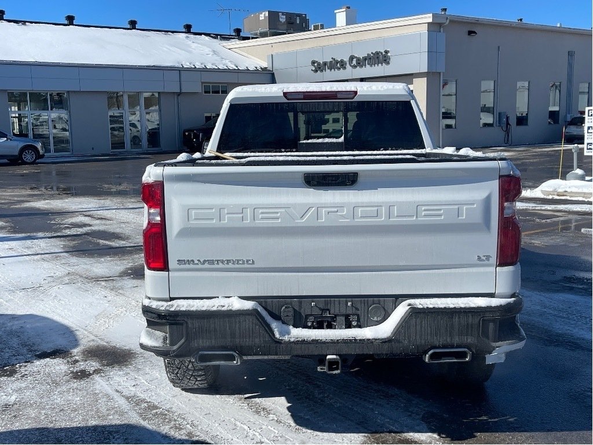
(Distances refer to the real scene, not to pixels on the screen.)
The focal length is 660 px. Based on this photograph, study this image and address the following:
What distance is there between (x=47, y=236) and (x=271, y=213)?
27.0 feet

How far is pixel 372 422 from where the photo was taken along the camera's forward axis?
4.13m

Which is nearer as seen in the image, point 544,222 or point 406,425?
point 406,425

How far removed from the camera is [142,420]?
4.22 m

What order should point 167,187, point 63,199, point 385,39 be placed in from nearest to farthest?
point 167,187 < point 63,199 < point 385,39

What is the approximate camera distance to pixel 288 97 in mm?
5559

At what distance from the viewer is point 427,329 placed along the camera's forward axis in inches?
146

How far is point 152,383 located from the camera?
484 cm

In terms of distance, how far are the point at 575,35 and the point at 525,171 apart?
70.7 ft

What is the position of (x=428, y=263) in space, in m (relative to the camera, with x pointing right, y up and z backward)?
(0.75, -0.23, -3.73)

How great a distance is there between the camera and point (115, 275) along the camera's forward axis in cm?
813

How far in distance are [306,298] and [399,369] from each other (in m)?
1.61

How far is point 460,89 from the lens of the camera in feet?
110

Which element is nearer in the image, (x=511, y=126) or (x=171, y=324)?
(x=171, y=324)

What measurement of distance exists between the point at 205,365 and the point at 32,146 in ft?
86.9

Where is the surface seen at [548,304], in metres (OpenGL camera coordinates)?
(2.55, -0.83, -6.64)

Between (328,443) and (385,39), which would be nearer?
(328,443)

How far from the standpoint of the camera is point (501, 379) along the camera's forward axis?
4816 millimetres

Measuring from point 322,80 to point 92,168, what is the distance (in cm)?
1474

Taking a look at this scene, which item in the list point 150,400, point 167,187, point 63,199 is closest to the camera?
point 167,187

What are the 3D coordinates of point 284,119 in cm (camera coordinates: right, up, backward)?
(-11, 88, -559)

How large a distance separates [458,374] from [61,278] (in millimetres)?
5248

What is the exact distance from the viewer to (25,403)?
14.9 ft
